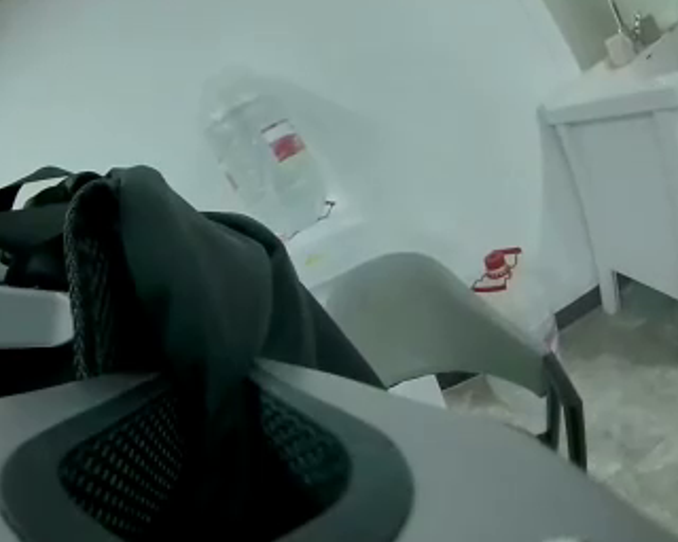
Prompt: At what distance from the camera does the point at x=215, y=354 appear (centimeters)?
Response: It's 9.3 centimeters away.

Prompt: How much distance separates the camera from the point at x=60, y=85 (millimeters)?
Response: I'd estimate 941 millimeters.

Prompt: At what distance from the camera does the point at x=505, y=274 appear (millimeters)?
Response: I'd estimate 1187 millimeters.

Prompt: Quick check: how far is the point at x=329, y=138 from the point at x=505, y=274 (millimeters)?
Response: It comes to 780 millimeters.

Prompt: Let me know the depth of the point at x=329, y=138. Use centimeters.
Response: 110.3 centimeters from the camera.

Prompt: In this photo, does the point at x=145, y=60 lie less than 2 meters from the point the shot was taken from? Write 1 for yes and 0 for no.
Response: 1

